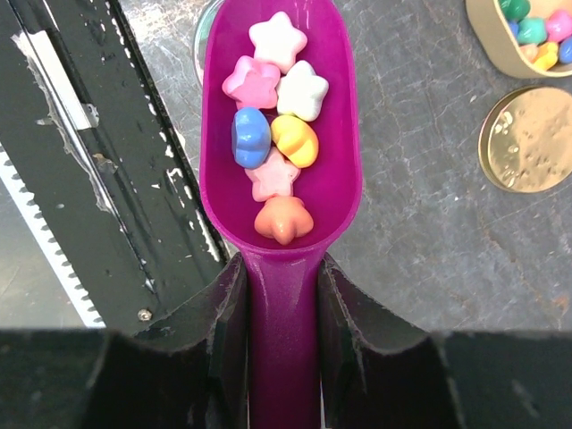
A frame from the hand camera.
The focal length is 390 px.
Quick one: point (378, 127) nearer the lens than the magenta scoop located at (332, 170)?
Nope
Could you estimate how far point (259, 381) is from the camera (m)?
0.115 m
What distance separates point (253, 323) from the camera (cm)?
12.1 cm
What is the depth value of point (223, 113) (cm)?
15.2 cm
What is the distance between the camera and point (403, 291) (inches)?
13.4 in
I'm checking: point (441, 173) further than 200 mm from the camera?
Yep
